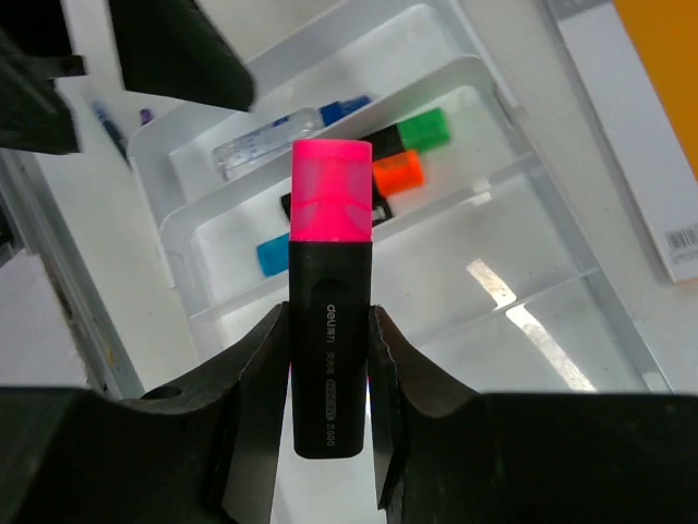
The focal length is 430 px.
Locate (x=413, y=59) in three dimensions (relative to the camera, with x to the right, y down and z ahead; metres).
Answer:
(0.050, -0.163, 0.331)

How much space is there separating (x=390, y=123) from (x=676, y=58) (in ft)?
0.62

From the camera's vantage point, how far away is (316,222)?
13.1 cm

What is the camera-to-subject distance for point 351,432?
0.14m

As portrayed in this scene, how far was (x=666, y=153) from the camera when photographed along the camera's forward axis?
0.27m

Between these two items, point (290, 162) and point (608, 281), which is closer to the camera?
point (608, 281)

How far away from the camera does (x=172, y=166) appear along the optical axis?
14.64 inches

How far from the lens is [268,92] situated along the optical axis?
1.172 feet

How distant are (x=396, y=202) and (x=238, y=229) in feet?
0.43

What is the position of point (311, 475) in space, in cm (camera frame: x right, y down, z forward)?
(-2.7, 14.8, 30.5)

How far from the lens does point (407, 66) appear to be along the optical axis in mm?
331

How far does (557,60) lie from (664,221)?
0.14 meters

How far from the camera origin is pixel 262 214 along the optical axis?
1.129 feet

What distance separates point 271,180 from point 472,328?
0.19 m

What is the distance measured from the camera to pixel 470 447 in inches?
1.32

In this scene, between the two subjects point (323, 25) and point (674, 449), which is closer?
point (674, 449)

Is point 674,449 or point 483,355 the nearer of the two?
point 674,449

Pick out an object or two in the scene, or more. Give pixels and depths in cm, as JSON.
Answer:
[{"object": "pink highlighter", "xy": [329, 209], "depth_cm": 13.1}]
